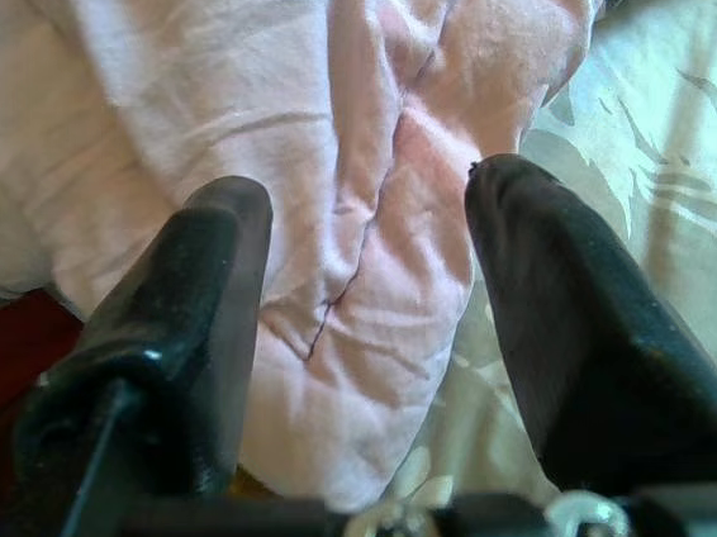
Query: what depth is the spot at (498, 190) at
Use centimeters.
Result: 9.5cm
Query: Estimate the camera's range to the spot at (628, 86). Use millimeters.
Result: 169mm
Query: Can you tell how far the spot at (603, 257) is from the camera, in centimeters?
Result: 6.3cm
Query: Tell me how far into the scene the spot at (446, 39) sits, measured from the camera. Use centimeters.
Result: 13.7cm
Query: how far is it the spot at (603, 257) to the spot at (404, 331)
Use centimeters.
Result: 7.7cm
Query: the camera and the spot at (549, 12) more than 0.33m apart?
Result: no
